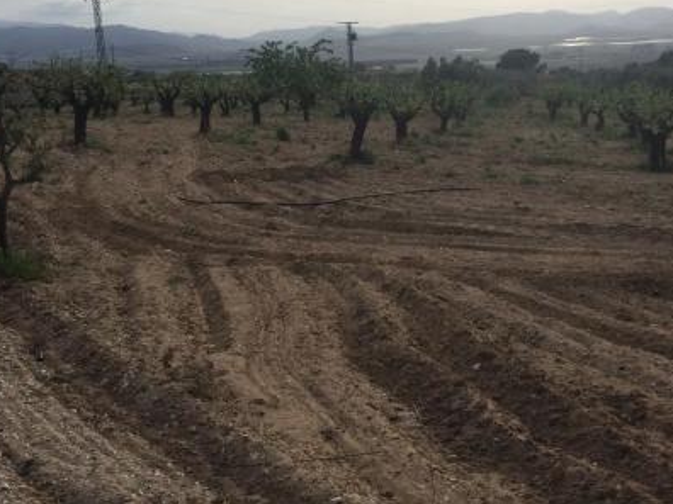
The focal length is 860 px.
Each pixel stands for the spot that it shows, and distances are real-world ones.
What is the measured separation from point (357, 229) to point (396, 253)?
89.3 inches

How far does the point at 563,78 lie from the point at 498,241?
6634 centimetres

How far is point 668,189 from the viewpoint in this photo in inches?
827

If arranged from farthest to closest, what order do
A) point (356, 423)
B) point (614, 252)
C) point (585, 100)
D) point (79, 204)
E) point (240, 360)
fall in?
point (585, 100) > point (79, 204) > point (614, 252) > point (240, 360) > point (356, 423)

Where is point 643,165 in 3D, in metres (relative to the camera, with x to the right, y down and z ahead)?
(9.21, -2.60, 25.51)

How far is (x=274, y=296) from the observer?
1264cm

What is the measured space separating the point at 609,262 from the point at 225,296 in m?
5.93

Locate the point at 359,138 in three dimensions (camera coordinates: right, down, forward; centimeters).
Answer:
(73, -359, 2716)

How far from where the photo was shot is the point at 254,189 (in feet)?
72.1

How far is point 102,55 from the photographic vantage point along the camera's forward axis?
63.1 metres

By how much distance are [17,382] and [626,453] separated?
21.3ft

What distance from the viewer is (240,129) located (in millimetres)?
38012

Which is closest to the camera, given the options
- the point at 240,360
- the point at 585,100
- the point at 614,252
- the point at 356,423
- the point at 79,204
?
the point at 356,423

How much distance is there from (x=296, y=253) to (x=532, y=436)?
762cm

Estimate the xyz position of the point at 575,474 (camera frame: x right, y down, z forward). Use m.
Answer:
(2.05, 1.91, 7.37)

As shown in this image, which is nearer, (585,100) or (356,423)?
(356,423)

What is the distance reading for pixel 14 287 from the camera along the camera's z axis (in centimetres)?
1296

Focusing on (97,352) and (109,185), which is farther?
(109,185)

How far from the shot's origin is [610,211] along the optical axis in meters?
17.8

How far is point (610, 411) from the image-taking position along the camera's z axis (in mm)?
8188

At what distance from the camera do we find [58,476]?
7.66 m

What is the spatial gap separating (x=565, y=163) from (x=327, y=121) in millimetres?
19820
